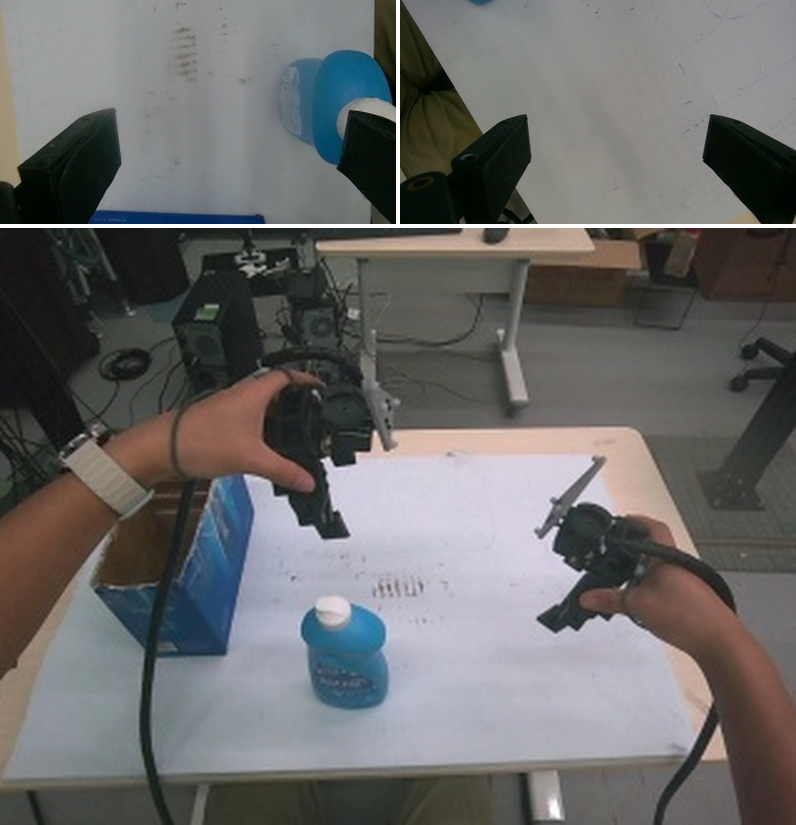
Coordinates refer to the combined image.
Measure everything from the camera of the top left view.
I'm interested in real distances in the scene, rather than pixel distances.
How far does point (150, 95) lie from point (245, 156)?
154 millimetres

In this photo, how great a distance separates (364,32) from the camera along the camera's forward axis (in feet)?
1.020

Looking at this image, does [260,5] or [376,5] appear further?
[376,5]

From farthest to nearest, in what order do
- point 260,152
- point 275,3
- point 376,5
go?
point 376,5 > point 260,152 > point 275,3

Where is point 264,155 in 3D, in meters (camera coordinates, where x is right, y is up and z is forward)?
(0.090, -0.058, 0.347)

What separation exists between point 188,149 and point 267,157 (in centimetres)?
10.7

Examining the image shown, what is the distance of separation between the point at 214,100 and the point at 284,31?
12.6 cm

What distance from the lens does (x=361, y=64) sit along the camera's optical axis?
171 mm

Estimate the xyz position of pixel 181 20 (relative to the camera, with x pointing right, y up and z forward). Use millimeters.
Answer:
(-22, 121, 339)

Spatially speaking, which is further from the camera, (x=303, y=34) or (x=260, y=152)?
(x=260, y=152)

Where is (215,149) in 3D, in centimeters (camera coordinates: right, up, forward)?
(2.5, -5.1, 35.5)

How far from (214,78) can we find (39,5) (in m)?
0.268

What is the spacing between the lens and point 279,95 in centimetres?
33.0

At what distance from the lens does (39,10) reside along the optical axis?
0.363m

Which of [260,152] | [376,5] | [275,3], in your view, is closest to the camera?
[275,3]

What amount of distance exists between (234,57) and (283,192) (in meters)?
0.193

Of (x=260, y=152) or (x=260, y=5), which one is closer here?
(x=260, y=5)

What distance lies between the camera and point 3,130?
411 millimetres

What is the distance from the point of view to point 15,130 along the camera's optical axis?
403 millimetres

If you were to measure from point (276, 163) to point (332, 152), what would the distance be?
179 mm

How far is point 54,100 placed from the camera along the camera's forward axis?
0.379 metres

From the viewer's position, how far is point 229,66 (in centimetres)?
33.8

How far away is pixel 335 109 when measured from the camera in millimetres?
164
